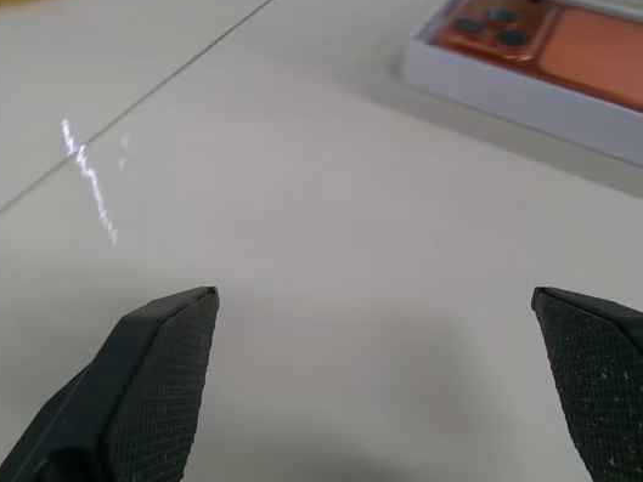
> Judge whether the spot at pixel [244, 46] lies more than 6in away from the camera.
yes
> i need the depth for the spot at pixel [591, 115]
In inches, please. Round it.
8in
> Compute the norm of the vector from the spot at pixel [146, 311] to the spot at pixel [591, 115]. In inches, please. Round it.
7in
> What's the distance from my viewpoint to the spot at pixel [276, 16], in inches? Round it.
11in
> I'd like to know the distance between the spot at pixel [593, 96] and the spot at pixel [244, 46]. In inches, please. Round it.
7in
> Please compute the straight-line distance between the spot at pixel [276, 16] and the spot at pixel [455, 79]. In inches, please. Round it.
5in
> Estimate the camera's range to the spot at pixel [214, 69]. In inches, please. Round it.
9in
